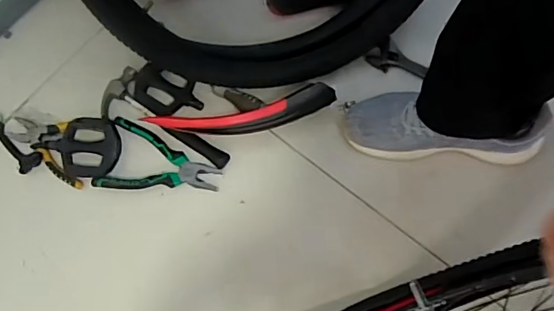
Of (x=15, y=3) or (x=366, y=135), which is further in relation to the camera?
(x=15, y=3)

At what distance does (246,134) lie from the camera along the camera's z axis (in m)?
0.738

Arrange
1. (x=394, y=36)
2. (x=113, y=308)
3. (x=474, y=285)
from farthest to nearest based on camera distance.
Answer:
1. (x=394, y=36)
2. (x=113, y=308)
3. (x=474, y=285)

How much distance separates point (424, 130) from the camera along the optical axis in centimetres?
68.4

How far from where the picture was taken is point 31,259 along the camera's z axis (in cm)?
71.7

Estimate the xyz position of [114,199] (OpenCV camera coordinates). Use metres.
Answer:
(-0.244, 0.067, 0.734)

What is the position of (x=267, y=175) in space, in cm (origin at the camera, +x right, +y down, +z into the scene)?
(-1.4, 3.0, 74.8)

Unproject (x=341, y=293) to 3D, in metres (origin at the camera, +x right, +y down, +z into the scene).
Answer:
(0.093, 0.199, 0.703)

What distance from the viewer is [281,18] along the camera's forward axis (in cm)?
82.7

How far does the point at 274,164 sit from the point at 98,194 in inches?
10.63

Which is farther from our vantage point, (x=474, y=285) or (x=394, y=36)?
(x=394, y=36)

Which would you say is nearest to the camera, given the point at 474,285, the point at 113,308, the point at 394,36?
the point at 474,285

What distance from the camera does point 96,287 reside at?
709 mm

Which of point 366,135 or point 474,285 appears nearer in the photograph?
point 474,285

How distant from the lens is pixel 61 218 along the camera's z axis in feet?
2.413

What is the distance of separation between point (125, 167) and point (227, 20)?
302 millimetres

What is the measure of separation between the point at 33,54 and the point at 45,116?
0.345 ft

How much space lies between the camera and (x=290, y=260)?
0.726 m

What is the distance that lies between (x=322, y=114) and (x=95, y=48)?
38.1 centimetres

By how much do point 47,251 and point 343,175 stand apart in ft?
1.492

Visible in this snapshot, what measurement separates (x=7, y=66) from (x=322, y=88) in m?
0.521

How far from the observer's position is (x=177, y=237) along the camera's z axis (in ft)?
2.387

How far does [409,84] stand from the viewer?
0.786m
